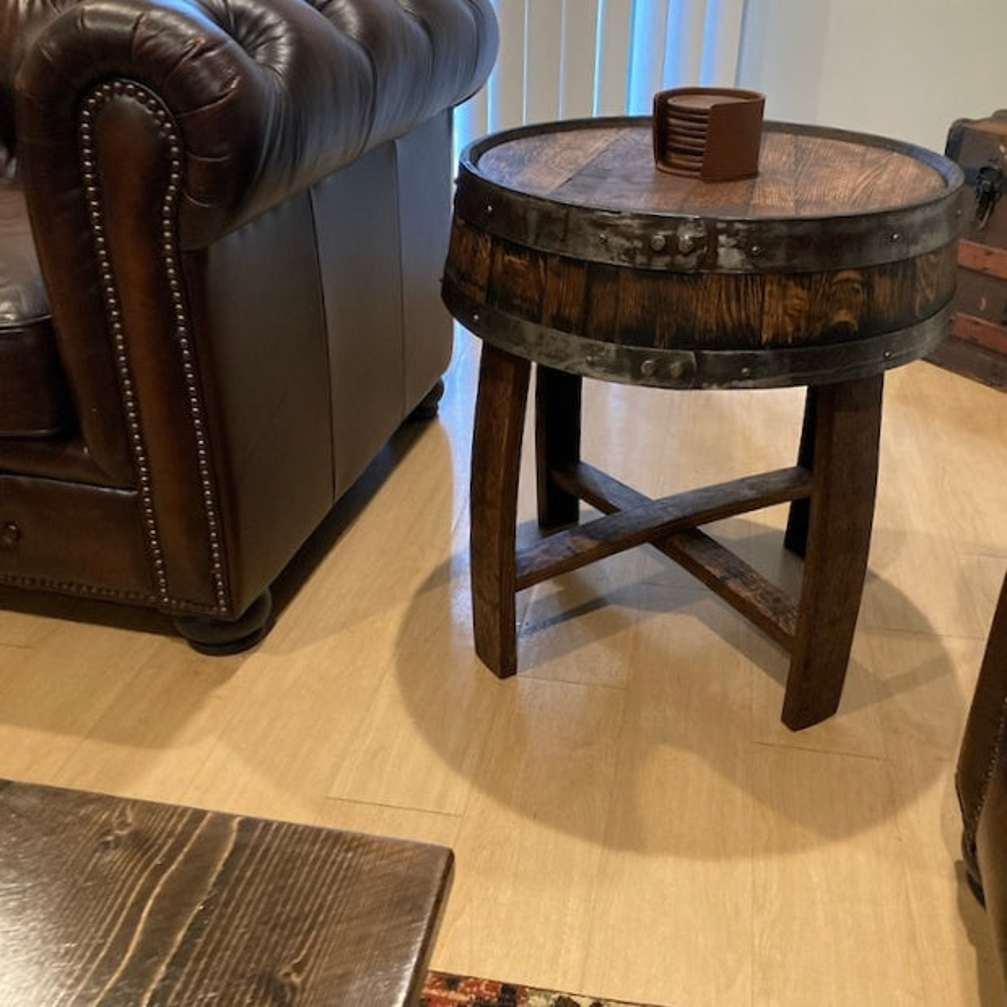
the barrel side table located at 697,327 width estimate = 0.61 m.
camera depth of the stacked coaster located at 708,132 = 1.74 m.
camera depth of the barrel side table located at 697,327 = 1.61 m.
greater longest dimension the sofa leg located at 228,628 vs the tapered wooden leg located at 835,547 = The tapered wooden leg.
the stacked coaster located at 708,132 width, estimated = 0.11 m.
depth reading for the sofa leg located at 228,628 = 2.01 m.
